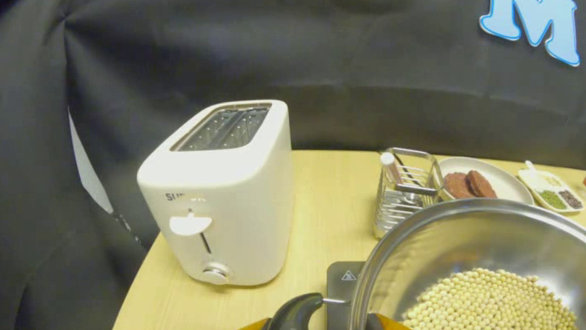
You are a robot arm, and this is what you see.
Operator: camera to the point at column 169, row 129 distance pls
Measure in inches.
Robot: approximately 22.8 in
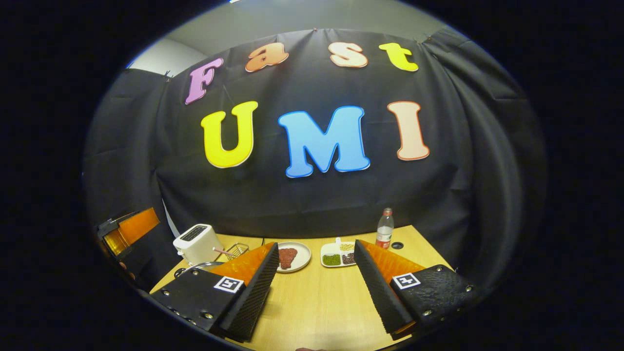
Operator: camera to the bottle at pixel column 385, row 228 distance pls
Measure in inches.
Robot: approximately 19.2 in
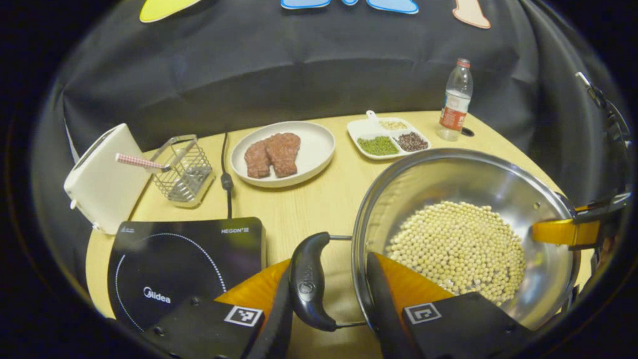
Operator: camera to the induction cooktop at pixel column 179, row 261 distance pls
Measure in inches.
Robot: approximately 6.9 in
